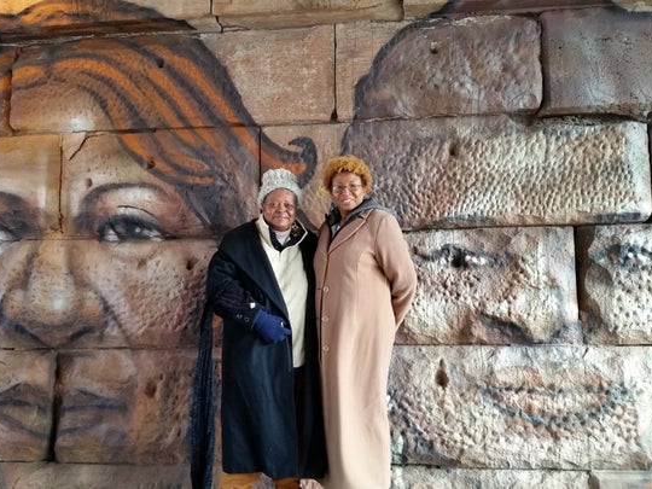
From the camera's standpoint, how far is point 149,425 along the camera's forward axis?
311 cm

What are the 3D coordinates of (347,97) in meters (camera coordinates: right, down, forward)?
(0.12, -0.86, 3.19)

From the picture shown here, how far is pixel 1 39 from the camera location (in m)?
3.44

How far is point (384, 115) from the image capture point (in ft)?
10.4

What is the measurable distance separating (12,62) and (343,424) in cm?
309

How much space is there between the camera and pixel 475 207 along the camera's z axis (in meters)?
3.03

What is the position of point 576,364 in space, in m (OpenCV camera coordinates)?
(1.33, 0.64, 2.90)

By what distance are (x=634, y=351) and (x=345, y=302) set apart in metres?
1.71

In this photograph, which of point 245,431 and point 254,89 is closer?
point 245,431

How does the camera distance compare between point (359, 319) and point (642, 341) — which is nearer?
point (359, 319)

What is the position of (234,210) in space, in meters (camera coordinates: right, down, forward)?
(-0.54, -0.20, 3.19)

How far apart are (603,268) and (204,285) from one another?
221 cm

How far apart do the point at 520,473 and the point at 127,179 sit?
2.78m

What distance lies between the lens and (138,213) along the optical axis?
325cm

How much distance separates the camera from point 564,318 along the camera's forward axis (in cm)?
293

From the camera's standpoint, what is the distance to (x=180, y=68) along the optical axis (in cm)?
332

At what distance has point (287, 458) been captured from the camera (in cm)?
222

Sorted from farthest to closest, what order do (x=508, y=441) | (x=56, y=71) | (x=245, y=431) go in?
1. (x=56, y=71)
2. (x=508, y=441)
3. (x=245, y=431)

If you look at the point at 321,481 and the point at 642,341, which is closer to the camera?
the point at 321,481

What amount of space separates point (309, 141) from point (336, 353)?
1.43 meters

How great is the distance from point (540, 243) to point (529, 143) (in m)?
0.57

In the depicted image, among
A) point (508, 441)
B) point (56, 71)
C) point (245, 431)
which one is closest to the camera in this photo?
point (245, 431)

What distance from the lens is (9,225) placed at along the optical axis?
333cm
